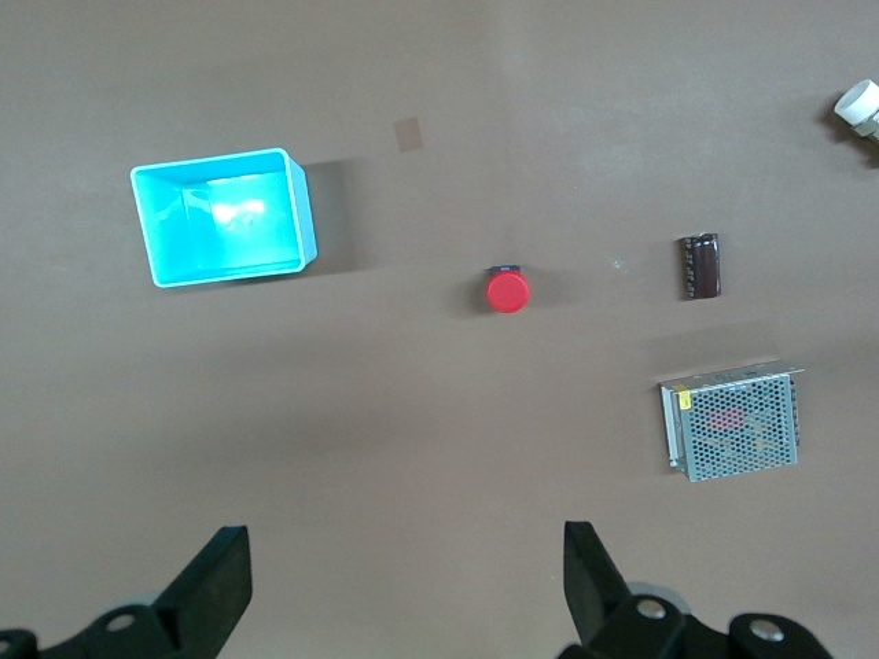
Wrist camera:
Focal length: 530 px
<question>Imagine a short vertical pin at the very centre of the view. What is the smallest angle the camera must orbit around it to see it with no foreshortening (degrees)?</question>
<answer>79</answer>
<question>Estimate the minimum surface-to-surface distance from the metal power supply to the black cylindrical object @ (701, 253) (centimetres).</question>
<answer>8</answer>
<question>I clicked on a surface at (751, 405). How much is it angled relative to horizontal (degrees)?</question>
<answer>1</answer>
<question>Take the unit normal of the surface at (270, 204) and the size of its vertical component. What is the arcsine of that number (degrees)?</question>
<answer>89</answer>
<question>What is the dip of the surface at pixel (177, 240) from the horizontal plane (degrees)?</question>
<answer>85</answer>
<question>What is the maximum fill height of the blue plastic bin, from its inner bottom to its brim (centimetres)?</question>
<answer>7</answer>
